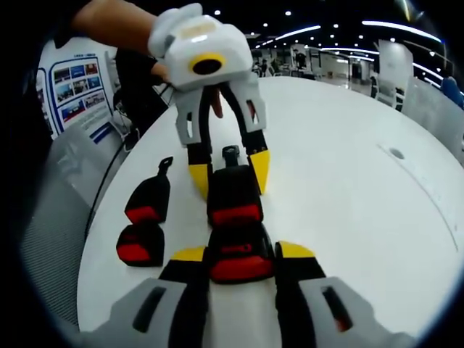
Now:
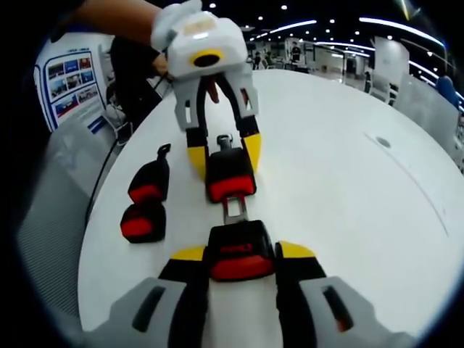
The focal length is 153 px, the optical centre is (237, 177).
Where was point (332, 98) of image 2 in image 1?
[341, 106]
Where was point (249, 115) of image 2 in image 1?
[256, 130]
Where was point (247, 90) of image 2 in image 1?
[254, 101]
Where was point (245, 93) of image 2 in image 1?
[251, 105]
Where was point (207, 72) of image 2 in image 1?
[210, 82]
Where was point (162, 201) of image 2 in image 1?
[161, 223]
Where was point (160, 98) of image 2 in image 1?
[166, 106]
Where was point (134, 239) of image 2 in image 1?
[131, 263]
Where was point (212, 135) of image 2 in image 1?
[216, 148]
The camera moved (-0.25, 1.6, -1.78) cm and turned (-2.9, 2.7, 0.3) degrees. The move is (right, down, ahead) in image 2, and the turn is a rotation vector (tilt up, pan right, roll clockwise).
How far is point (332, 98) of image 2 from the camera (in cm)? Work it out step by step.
Same point in image 1: (341, 106)
Lens distortion: too large to triangulate
Depth by eye ≈ 43.0 cm
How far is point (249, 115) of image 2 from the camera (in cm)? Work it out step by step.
Same point in image 1: (256, 130)
Lens distortion: small
With the camera's turn undone = (256, 130) rotated by (2.9, -2.7, -0.3) degrees = (249, 122)
Parallax in y = 122 − 115 = 7 px, too small to triangulate
Depth by eye ≈ 16.2 cm
